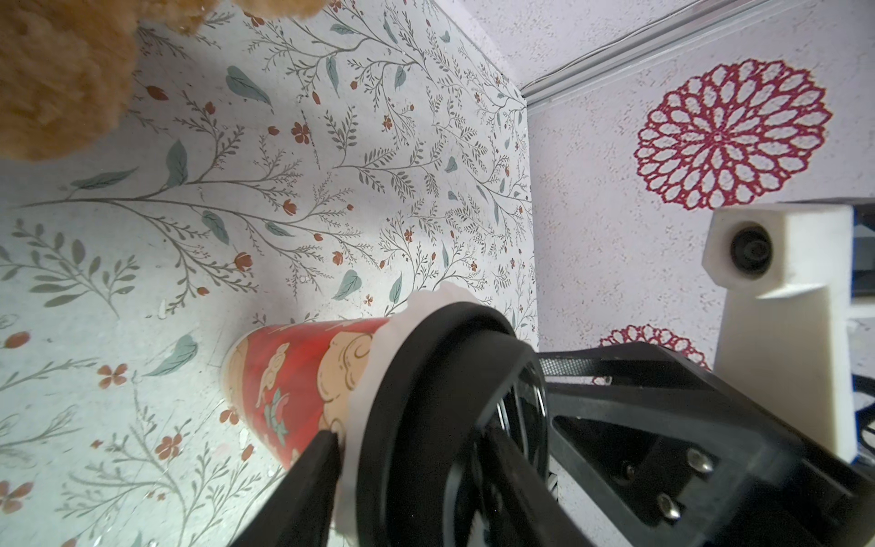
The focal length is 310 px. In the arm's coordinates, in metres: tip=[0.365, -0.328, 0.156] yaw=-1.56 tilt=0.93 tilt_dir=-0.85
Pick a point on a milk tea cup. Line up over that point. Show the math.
Milk tea cup: pixel (293, 379)
Where the gripper would land: (249, 367)
Gap right in the image ≈ -0.015 m (measured parallel to the ground, though from here the point appears right of the landing spot)
Gap up in the image ≈ 0.012 m (measured parallel to the ground, though from here the point appears below the landing spot)
Image right, in the arm's axes = (cos(yaw), sin(yaw)) = (cos(-1.56), sin(-1.56)) = (0.011, -1.000)
Image up, in the arm's axes = (-sin(yaw), cos(yaw)) = (1.000, 0.011)
Move = gap right × image right + gap up × image up = -0.015 × (0.011, -1.000) + 0.012 × (1.000, 0.011) = (0.012, 0.015) m
New position = tip + move = (0.365, -0.328) + (0.012, 0.015) = (0.377, -0.313) m
Length of the move = √(0.012² + 0.015²) = 0.019 m
Lined up before the move (within 0.02 m)? 0.019 < 0.02, so yes
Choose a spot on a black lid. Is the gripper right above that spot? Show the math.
Black lid: pixel (426, 379)
Where the gripper would land: (249, 367)
Gap right in the image ≈ -0.005 m (measured parallel to the ground, though from here the point appears right of the landing spot)
Gap up in the image ≈ 0.021 m (measured parallel to the ground, though from here the point appears below the landing spot)
Image right, in the arm's axes = (cos(yaw), sin(yaw)) = (cos(-1.56), sin(-1.56)) = (0.011, -1.000)
Image up, in the arm's axes = (-sin(yaw), cos(yaw)) = (1.000, 0.011)
Move = gap right × image right + gap up × image up = -0.005 × (0.011, -1.000) + 0.021 × (1.000, 0.011) = (0.021, 0.005) m
New position = tip + move = (0.365, -0.328) + (0.021, 0.005) = (0.386, -0.323) m
Length of the move = √(0.021² + 0.005²) = 0.022 m
Lined up (within 0.02 m)? 0.022 ≥ 0.02, so no
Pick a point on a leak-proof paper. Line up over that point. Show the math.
Leak-proof paper: pixel (394, 335)
Where the gripper would land: (249, 367)
Gap right in the image ≈ -0.006 m (measured parallel to the ground, though from here the point appears right of the landing spot)
Gap up in the image ≈ 0.032 m
Image right, in the arm's axes = (cos(yaw), sin(yaw)) = (cos(-1.56), sin(-1.56)) = (0.011, -1.000)
Image up, in the arm's axes = (-sin(yaw), cos(yaw)) = (1.000, 0.011)
Move = gap right × image right + gap up × image up = -0.006 × (0.011, -1.000) + 0.032 × (1.000, 0.011) = (0.032, 0.006) m
New position = tip + move = (0.365, -0.328) + (0.032, 0.006) = (0.397, -0.322) m
Length of the move = √(0.032² + 0.006²) = 0.033 m
Lined up before the move (within 0.02 m)? 0.033 ≥ 0.02, so no
